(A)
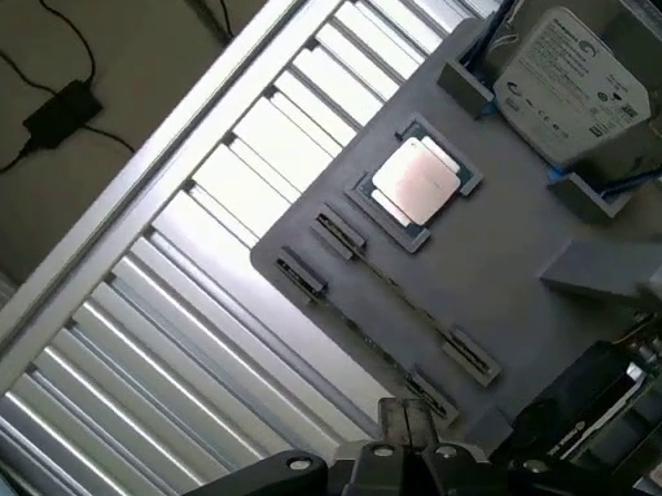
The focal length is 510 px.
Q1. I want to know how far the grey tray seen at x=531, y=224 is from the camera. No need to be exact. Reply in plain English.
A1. Somewhere near 310 mm.

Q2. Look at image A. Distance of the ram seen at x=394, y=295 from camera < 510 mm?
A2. Yes.

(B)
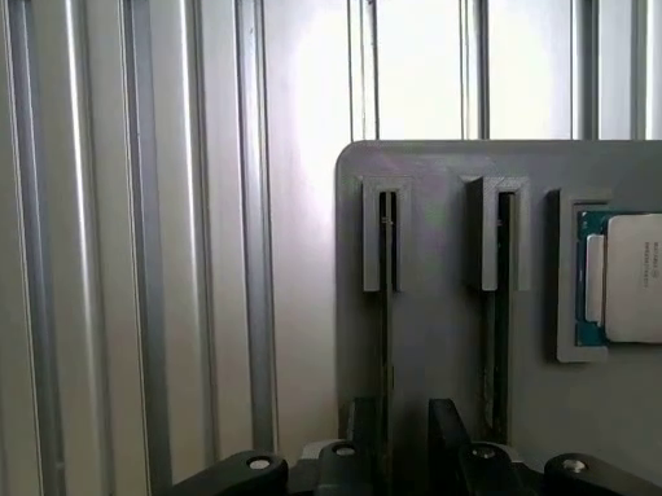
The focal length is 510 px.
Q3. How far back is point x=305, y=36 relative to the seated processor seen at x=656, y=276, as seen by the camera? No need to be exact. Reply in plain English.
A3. Point x=305, y=36 is 27 mm farther back.

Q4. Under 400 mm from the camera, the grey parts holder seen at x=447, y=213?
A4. Yes.

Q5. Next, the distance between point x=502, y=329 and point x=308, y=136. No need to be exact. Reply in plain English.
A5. roughly 95 mm

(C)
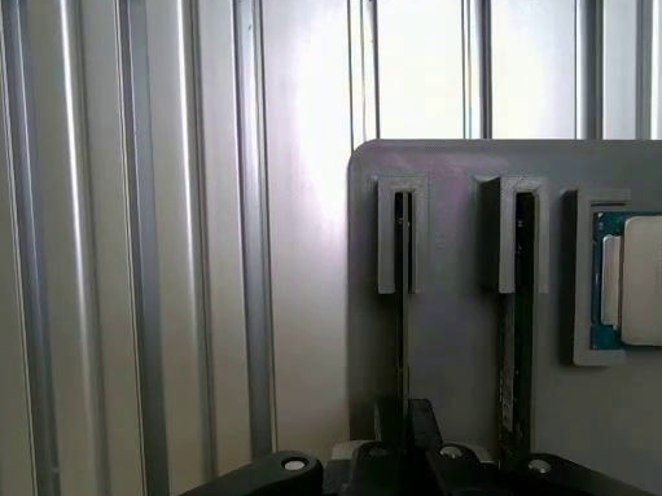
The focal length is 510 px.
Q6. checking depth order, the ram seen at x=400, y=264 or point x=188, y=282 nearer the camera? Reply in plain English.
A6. Looks like the ram seen at x=400, y=264.

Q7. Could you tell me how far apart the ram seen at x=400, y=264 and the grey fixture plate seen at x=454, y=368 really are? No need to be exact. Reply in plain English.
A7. approx 46 mm

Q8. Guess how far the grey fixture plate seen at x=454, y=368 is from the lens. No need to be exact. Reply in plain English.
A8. Depth: 171 mm.

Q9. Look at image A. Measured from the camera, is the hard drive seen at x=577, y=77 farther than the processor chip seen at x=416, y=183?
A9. No.

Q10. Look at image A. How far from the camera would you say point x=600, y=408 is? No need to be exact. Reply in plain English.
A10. About 235 mm.

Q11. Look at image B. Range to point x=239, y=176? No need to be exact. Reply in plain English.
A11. About 188 mm from the camera.

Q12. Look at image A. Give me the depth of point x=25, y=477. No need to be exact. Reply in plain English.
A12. 346 mm.

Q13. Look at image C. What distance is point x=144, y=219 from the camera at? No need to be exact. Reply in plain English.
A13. 185 mm from the camera.

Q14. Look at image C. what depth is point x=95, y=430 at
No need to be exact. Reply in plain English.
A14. I'd say 185 mm.

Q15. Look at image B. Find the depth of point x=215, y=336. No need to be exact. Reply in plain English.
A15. Point x=215, y=336 sits about 189 mm away.

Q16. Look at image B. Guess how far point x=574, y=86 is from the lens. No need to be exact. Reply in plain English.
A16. That's 183 mm.

